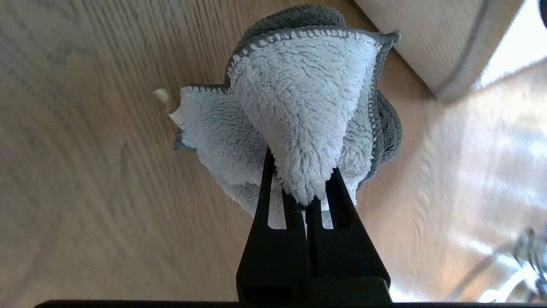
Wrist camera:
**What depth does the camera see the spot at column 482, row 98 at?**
47.0 centimetres

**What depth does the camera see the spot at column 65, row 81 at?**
19.6 centimetres

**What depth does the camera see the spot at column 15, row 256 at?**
21.1 centimetres

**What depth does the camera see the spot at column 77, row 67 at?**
19.8 centimetres

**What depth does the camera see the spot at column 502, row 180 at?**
61.5 centimetres

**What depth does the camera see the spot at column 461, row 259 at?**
64.3 centimetres

